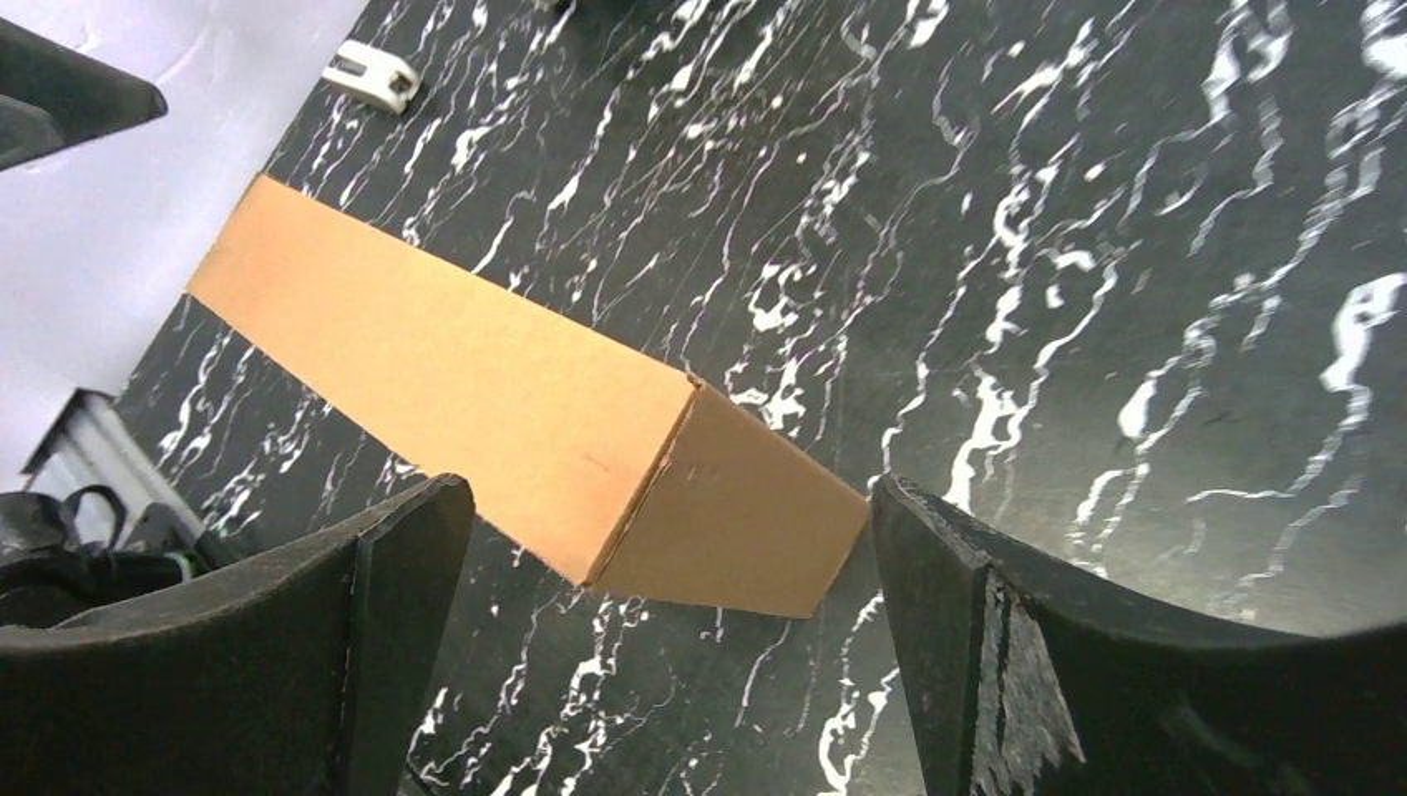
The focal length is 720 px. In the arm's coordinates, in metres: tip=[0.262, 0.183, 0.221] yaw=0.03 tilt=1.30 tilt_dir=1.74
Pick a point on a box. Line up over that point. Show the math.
Box: at (632, 476)
Spot straight below the gripper: (884, 604)
Offset right in the image ≈ -0.024 m
Offset up in the image ≈ 0.013 m
Image right, in the arm's axes = (cos(yaw), sin(yaw)) = (cos(0.03), sin(0.03)) = (1.000, 0.030)
Image up, in the arm's axes = (-sin(yaw), cos(yaw)) = (-0.030, 1.000)
Move = offset right × image right + offset up × image up = -0.024 × (1.000, 0.030) + 0.013 × (-0.030, 1.000) = (-0.024, 0.012) m
Target = tip + move = (0.262, 0.183) + (-0.024, 0.012) = (0.238, 0.195) m
Length of the move = √((-0.024)² + 0.012²) = 0.027 m
Lined up before the move (within 0.02 m)? 0.027 ≥ 0.02, so no
